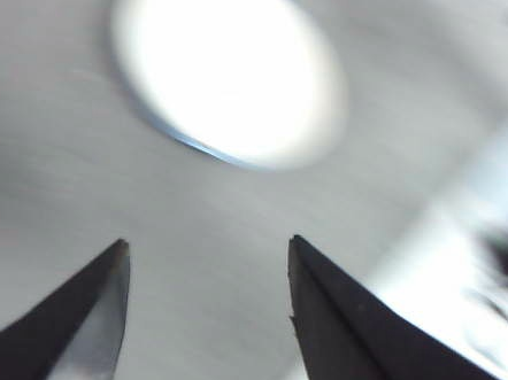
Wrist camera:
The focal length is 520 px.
how much further does the gripper need to advance to be level with the white plate seen at <228, 62> 0.38 m
For alignment with the white plate seen at <228, 62>, would you move the gripper left or right? right
